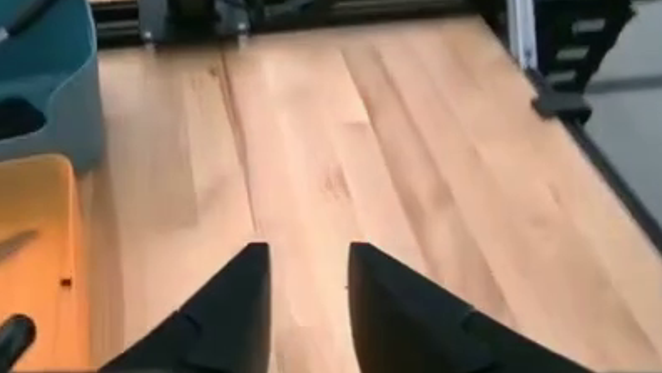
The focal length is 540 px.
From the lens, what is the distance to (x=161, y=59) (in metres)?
0.595

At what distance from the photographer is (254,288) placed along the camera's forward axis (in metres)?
0.083

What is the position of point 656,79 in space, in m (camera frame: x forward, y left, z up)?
(2.097, -1.162, 0.388)

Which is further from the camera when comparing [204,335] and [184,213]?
[184,213]

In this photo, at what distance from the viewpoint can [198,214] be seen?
0.466 meters

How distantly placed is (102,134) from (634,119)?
1.908 metres

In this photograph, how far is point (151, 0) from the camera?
62.2 centimetres

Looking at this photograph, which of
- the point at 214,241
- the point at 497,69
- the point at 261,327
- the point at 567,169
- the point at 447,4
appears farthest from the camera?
the point at 447,4

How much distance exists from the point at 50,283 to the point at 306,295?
0.204 metres

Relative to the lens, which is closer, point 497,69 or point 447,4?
point 497,69

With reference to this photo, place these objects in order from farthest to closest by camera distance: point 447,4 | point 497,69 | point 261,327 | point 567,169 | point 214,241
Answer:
point 447,4 → point 497,69 → point 567,169 → point 214,241 → point 261,327

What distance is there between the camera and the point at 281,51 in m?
0.624

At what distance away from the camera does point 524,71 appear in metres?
0.643

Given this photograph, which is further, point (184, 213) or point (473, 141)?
point (473, 141)

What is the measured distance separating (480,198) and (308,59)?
0.813ft

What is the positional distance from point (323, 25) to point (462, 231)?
31.7cm

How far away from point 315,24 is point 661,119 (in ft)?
5.623

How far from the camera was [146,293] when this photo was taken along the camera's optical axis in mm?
412

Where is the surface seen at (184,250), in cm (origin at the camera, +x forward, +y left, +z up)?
(44.1, 12.3, -5.3)

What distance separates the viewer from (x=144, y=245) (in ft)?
1.444

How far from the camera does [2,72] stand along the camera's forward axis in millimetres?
514

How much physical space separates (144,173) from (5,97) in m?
0.185

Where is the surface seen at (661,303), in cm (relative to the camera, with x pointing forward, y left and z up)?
(46.4, -25.9, -9.3)
